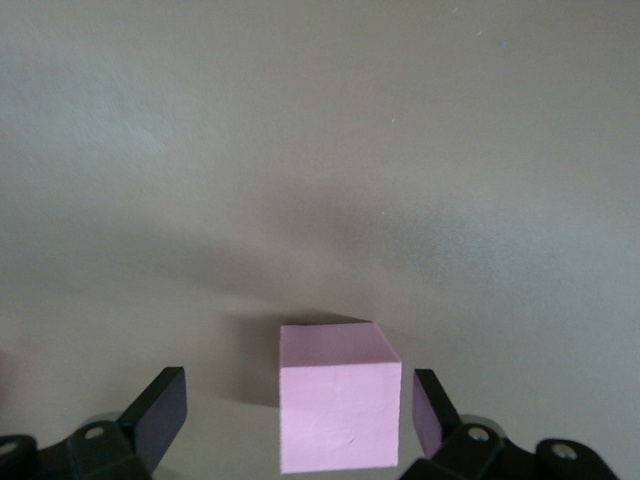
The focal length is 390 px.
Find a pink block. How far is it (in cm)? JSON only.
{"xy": [338, 407], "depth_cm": 19.7}
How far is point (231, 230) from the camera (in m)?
0.236
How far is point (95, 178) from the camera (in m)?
0.224
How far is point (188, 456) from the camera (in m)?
0.258
